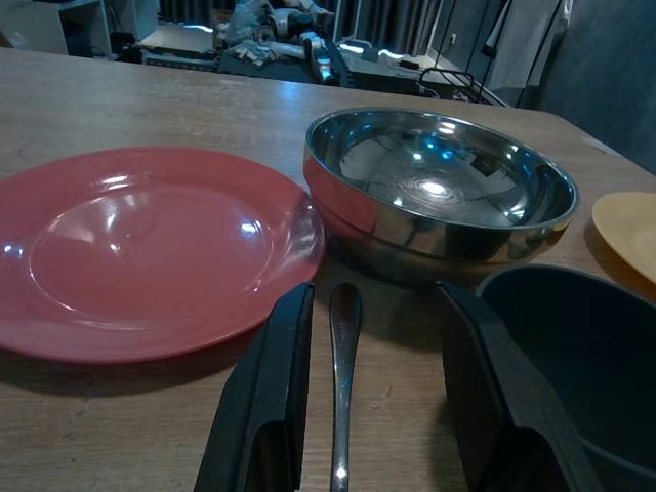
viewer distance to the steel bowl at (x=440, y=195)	11.9 in.
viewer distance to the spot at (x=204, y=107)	18.7 in.
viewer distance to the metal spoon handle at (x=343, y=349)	8.4 in.
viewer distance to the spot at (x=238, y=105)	19.6 in.
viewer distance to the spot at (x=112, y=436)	6.4 in.
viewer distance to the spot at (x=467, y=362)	3.3 in.
